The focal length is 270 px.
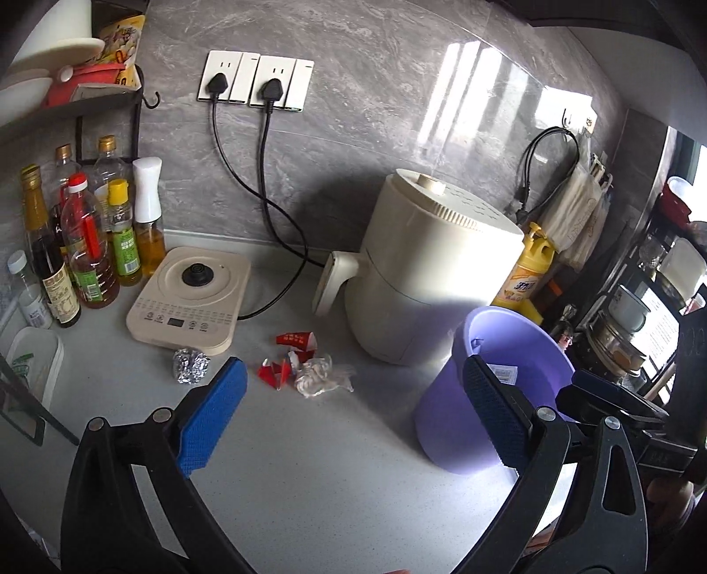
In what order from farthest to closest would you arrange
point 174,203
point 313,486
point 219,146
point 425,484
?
point 174,203 > point 219,146 > point 425,484 > point 313,486

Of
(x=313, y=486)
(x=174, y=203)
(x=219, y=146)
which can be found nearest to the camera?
(x=313, y=486)

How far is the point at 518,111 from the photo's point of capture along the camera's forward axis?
0.396 meters

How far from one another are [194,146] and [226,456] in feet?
1.498

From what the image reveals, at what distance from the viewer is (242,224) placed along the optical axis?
46.8 centimetres

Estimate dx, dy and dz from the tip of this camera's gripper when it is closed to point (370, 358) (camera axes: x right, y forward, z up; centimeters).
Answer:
(2.9, 28.3, -8.3)

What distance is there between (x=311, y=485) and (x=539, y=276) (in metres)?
0.684

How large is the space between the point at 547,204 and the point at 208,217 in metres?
0.760

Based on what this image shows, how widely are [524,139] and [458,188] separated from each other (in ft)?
0.767

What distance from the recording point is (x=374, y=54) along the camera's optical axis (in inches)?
12.54

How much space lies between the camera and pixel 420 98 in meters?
0.376

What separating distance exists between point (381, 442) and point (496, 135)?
1.873 feet

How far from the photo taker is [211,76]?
11.22 inches

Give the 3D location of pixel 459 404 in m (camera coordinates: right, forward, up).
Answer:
(0.107, 0.239, -0.122)

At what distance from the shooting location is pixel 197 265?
39.8 cm

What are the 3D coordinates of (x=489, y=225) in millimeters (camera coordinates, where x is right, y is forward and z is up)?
(158, 282, 67)

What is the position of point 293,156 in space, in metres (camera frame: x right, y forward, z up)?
(-0.099, 0.410, 0.212)

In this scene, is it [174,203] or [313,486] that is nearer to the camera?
[313,486]

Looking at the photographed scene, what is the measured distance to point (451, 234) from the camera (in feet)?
0.928

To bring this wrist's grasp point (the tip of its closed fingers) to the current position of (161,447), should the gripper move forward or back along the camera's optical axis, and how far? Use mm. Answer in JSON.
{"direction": "back", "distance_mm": 81}

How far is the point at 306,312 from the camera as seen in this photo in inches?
17.92

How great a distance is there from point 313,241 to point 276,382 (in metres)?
0.286

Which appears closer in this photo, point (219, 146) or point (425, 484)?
point (425, 484)

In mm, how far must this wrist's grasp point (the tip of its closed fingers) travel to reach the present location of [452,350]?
168

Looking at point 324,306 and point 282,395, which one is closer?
point 282,395

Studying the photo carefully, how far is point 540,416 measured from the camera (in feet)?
0.204

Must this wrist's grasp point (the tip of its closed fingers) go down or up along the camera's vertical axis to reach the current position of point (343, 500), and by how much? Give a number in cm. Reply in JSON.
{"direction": "down", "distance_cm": 20.4}
